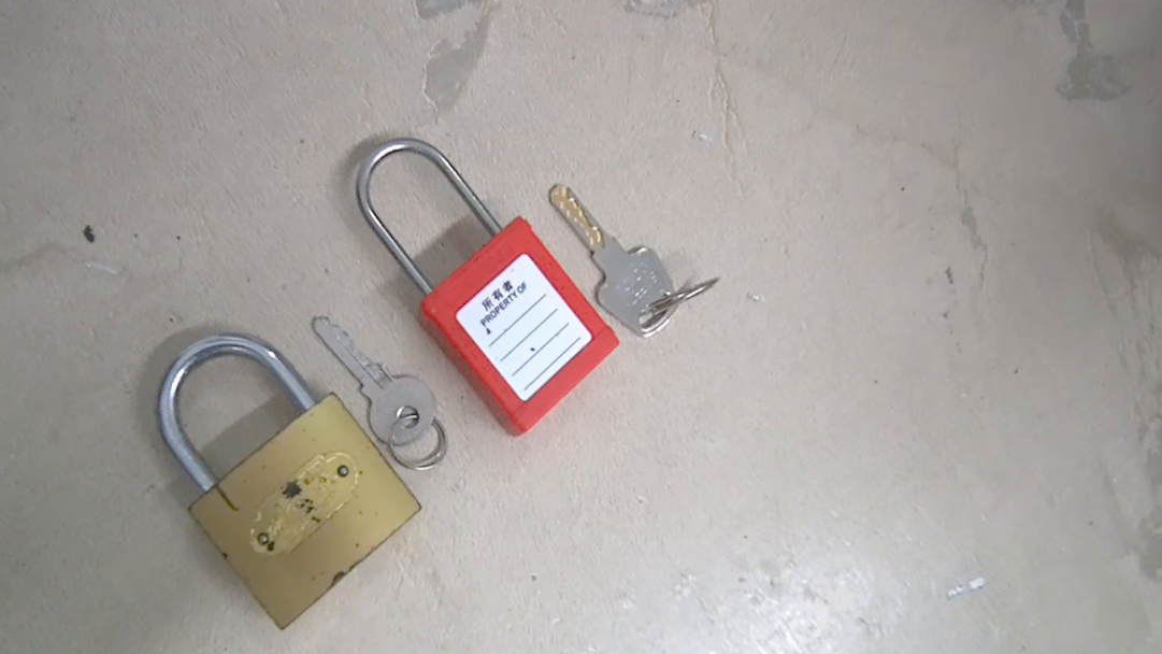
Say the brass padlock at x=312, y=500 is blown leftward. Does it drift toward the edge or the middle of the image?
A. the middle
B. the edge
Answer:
B
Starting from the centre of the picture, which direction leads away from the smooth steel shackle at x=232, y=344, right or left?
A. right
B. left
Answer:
A
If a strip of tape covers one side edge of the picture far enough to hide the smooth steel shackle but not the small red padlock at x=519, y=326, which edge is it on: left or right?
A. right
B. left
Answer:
B
